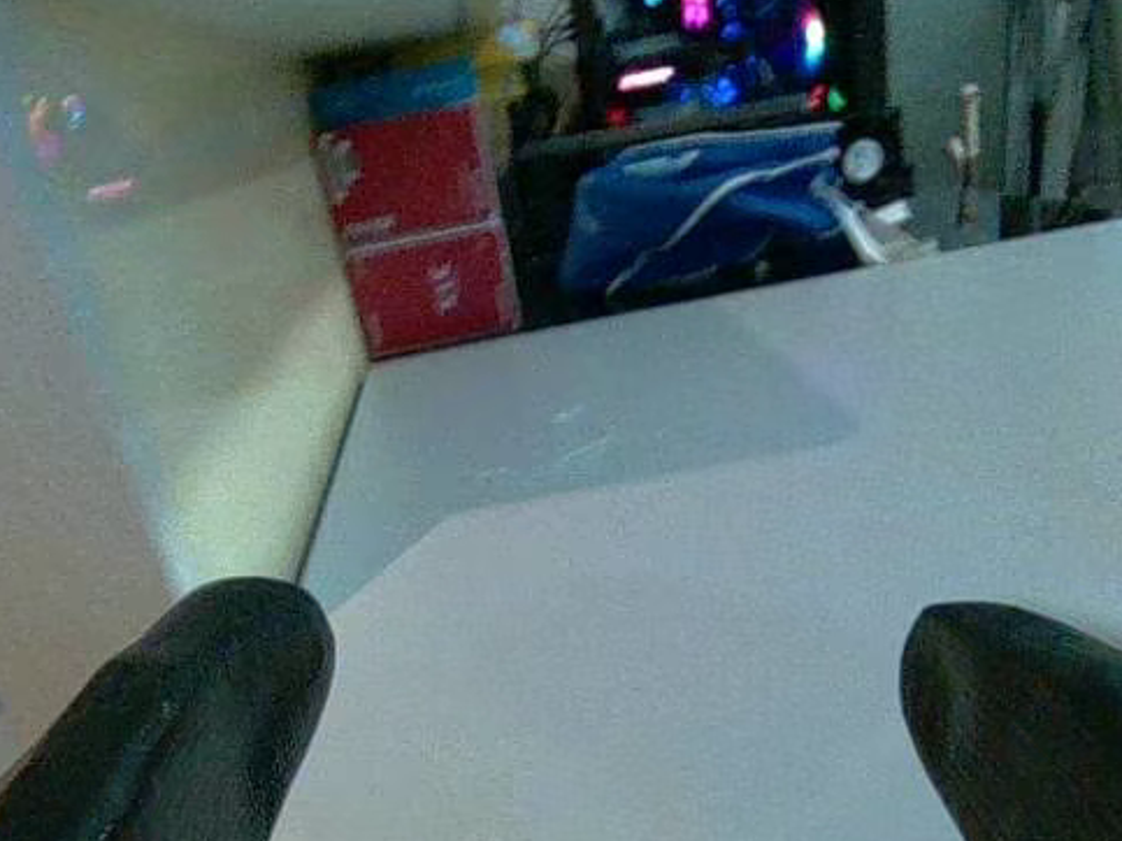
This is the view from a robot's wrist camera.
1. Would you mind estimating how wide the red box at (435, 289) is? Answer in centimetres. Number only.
8.7
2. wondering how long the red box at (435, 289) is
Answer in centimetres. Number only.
13.0
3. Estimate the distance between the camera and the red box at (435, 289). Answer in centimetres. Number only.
79.5
